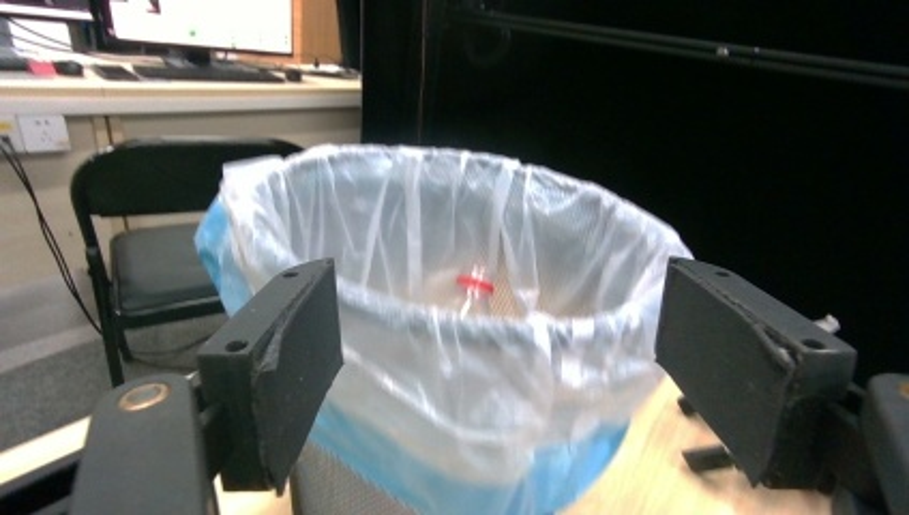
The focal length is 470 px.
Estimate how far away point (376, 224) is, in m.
0.347
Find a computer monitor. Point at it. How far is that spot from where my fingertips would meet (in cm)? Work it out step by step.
Where the fingertips would meet: at (494, 288), depth ≈ 11.4 cm
Computer monitor: at (200, 26), depth ≈ 156.1 cm
Ahead = object depth − fingertip depth = 156.1 − 11.4 = 144.7 cm
Right of the fingertips ≈ -87.1 cm
Down from the fingertips ≈ -78.9 cm
Distance = √(ahead² + right² + down²) = √(144.7² + (-87.1)² + (-78.9)²) = 186.4 cm
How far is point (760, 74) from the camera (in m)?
1.066
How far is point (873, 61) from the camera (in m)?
0.947
